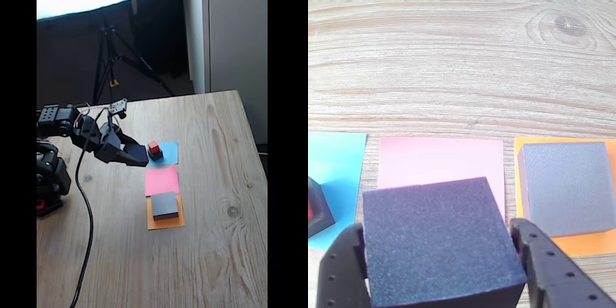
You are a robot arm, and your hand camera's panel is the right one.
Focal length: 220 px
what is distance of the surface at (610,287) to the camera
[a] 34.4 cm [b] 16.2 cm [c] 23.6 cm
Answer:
c
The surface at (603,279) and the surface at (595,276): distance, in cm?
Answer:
1.0 cm
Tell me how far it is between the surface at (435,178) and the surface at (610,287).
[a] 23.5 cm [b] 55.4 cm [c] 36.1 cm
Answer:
a
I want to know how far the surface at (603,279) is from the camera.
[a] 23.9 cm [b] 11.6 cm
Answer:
a
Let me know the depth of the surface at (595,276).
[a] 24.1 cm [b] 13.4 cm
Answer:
a
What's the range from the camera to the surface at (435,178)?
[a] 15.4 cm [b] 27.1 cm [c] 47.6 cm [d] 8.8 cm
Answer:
b
